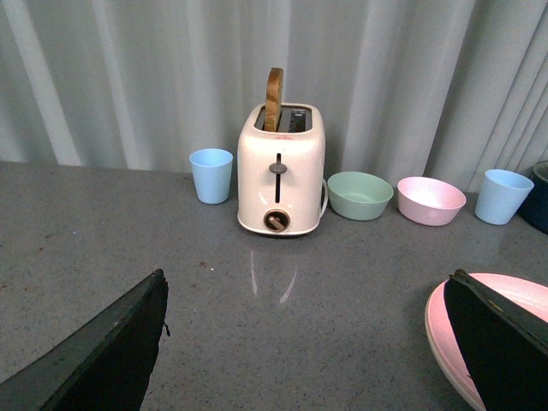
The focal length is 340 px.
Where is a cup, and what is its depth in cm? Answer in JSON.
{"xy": [505, 188], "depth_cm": 57.6}
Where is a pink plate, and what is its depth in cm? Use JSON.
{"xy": [527, 294], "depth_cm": 42.8}
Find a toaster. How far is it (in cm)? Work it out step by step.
Pixel: (280, 163)
Edge pixels: (237, 169), (323, 169)
Span in the image = 323 - 237 = 86 px
Real span ~ 12.5 cm
Distance = focal length * real span / span in the image = 340 * 12.5 / 86 = 49.4 cm
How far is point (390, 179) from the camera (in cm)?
71.9
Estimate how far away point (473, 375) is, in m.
0.087
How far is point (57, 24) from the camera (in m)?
0.622
